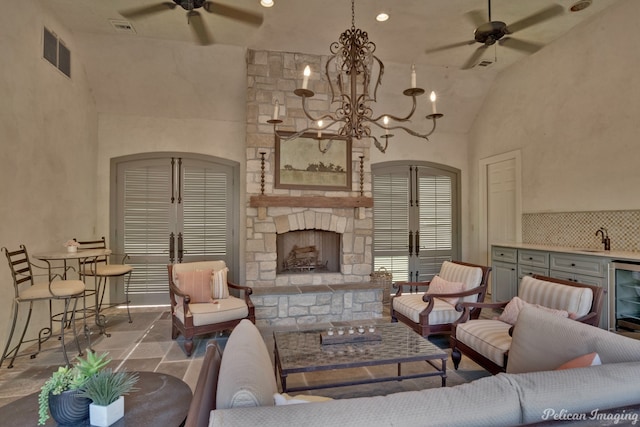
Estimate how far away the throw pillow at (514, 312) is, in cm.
310.7
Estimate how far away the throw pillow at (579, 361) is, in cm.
153.0
